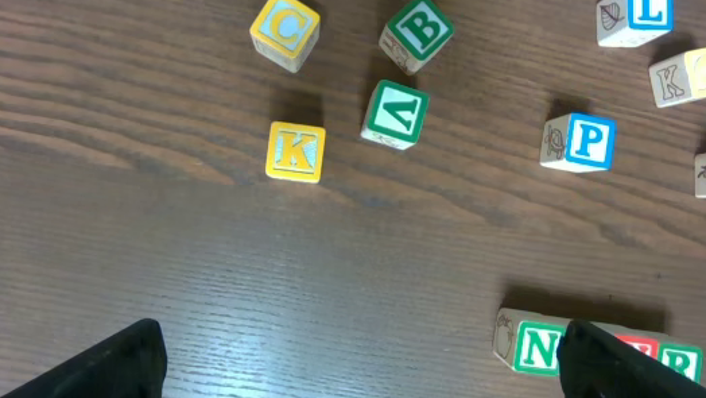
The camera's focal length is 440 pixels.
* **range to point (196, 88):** 0.26m
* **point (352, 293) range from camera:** 0.27m
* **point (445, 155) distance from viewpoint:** 0.28m
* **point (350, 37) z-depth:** 0.27m
